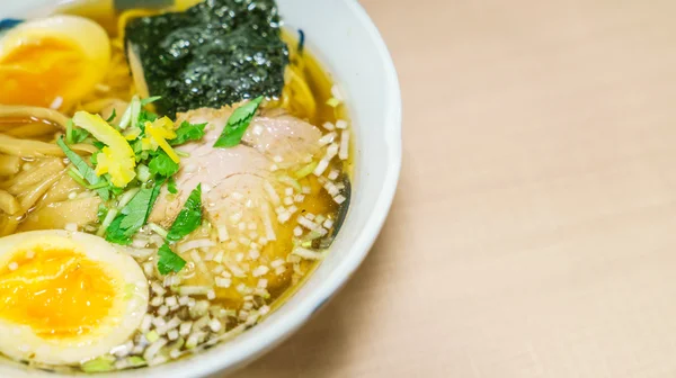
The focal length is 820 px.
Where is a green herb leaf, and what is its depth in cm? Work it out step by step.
Pixel: (133, 215)
Edge pixels: (112, 242), (162, 179)
Apparent size = √((162 - 112)² + (242 - 179)²) = 80 px
Actual size ≈ 2.9 cm
Depth = focal length · actual size / apparent size = 820 · 2.9 / 80 = 29.7 cm
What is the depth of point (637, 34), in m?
0.385
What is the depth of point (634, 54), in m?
0.377
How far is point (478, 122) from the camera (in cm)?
35.6
